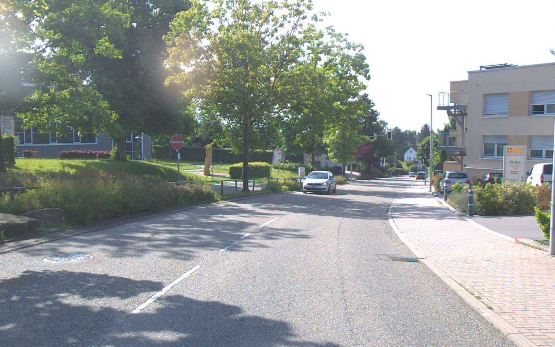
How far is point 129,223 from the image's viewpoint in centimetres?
1485

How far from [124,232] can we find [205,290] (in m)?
6.52

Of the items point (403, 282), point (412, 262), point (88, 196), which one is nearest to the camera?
point (403, 282)

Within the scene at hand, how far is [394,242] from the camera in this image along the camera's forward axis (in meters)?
12.4

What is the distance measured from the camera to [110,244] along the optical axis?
35.9 ft

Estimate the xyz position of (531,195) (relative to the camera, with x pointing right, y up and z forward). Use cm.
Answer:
(942, -79, 2040)

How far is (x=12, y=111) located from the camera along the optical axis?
95.4 ft

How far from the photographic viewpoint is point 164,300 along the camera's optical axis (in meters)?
6.45

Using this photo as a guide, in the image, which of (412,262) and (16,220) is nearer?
(412,262)

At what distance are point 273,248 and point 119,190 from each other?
649 centimetres

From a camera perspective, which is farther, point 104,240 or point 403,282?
point 104,240

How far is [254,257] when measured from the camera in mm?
9784

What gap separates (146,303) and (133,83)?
34284mm

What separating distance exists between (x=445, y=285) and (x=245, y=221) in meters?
9.19

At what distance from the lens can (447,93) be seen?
142ft

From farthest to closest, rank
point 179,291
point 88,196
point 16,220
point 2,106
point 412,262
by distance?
point 2,106 → point 88,196 → point 16,220 → point 412,262 → point 179,291

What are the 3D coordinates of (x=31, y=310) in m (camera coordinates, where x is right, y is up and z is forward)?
(-2.67, -1.42, 5.96)

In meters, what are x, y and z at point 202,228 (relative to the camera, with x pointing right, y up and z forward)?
(-1.92, -1.35, 14.03)

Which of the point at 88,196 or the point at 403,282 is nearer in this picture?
the point at 403,282

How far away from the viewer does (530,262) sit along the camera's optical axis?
365 inches

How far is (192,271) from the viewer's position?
8.30 meters

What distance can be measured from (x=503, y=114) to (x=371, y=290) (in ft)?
119

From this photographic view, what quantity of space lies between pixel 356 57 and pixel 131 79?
18.7 meters
